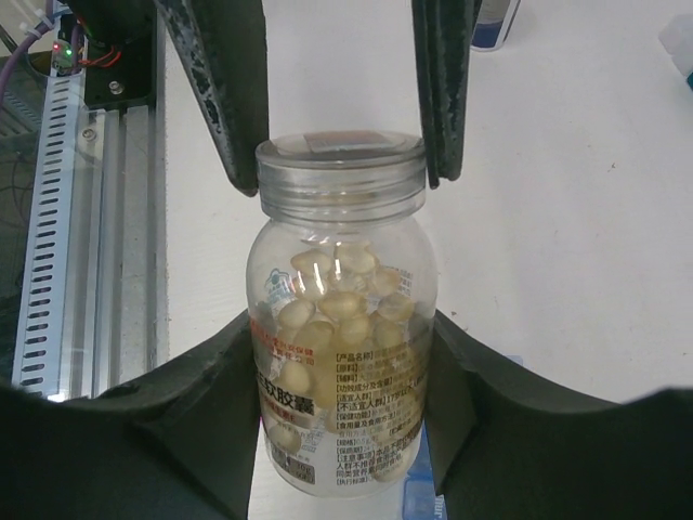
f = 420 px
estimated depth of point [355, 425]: 10.5 cm
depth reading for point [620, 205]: 36.8 cm
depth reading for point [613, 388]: 31.6 cm
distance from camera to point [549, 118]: 40.2 cm
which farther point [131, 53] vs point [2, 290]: point [131, 53]
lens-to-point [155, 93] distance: 42.8 cm
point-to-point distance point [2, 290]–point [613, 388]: 51.4 cm
